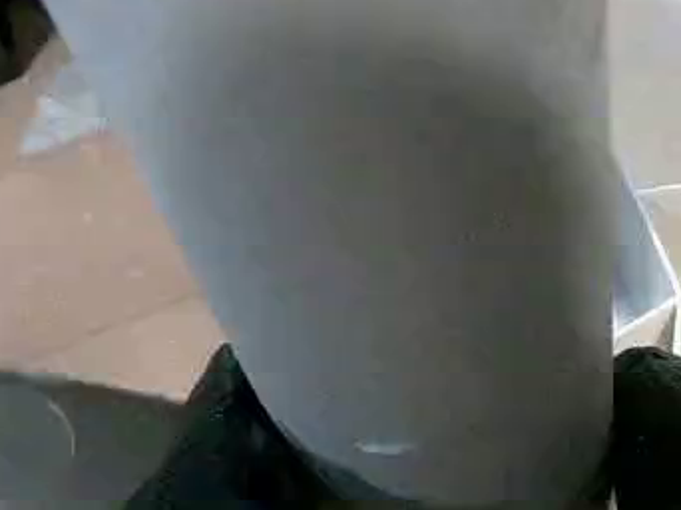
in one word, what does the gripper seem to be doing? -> holding
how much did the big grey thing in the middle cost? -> can't tell from a photo
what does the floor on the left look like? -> it's a tan or pinkish-brown floor that looks tiled, with a faint line running across it.
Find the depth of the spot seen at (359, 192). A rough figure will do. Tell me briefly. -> 7 cm.
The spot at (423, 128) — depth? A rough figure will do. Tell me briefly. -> 7 cm.
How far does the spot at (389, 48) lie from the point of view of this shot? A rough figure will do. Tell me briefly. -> Close to 6 cm.
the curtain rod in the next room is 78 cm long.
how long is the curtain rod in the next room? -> the curtain rod is 78 cm long.
